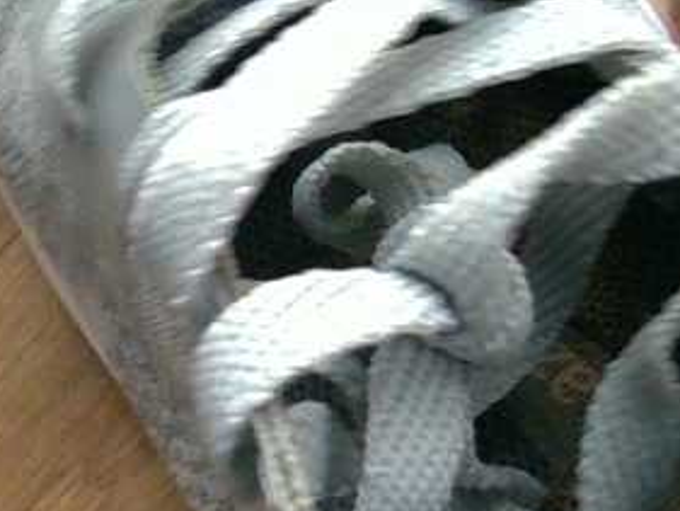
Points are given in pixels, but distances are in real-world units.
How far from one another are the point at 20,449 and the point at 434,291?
0.112 meters

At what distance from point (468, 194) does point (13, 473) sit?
0.117 metres

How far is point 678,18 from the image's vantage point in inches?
6.53

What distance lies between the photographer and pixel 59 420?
0.164 meters

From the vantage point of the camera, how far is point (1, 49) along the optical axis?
0.118 metres

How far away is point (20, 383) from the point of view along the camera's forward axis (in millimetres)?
166

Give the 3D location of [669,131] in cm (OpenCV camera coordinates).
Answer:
(2.4, -0.9, 7.6)

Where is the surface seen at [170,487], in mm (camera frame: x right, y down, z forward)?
(-29, 40, 161)

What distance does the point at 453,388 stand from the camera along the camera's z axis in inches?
3.10

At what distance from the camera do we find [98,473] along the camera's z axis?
162mm

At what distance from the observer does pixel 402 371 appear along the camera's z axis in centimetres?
7.9

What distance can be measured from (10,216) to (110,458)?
48 millimetres

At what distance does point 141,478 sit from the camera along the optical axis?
16.2 centimetres

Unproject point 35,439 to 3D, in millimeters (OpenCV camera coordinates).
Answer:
(-54, 32, 164)

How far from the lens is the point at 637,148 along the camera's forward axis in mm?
77
